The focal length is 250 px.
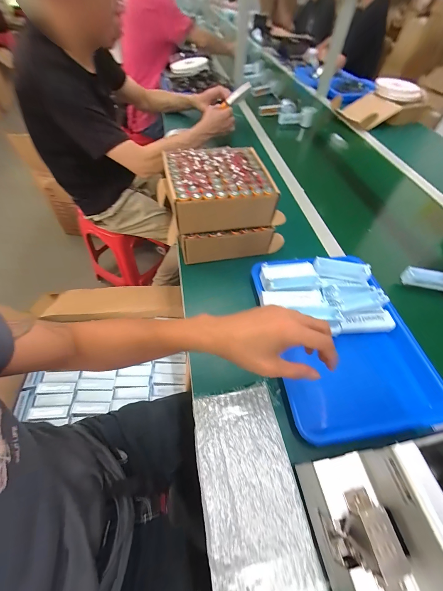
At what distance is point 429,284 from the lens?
51.7 cm

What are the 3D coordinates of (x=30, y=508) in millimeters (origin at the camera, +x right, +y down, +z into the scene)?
(-197, 220, 254)

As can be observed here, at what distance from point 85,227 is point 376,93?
1410 millimetres

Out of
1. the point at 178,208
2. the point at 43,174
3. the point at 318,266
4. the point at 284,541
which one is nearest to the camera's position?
the point at 284,541

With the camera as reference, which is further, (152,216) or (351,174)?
(351,174)

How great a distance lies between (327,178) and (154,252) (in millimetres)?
1489

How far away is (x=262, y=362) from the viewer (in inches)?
10.73

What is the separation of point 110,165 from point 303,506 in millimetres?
983

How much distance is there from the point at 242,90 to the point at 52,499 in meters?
1.118

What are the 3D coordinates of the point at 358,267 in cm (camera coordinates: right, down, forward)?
(26.6, -5.3, 47.7)

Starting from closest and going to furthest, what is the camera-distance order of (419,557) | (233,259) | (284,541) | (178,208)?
(419,557)
(284,541)
(178,208)
(233,259)

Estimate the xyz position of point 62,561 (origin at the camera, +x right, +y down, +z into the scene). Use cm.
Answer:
(-19.0, 31.9, 29.5)

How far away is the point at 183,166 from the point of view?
486 millimetres

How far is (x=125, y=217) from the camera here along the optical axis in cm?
96.4

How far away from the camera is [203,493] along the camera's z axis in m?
0.308

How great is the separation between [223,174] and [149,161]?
14.44 inches

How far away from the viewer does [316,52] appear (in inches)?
60.61

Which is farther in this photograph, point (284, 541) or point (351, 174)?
point (351, 174)

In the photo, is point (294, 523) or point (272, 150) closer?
point (294, 523)

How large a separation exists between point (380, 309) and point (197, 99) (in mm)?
977

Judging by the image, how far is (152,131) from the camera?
4.857 ft

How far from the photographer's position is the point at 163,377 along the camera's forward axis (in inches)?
29.30

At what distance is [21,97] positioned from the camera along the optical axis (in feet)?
2.231
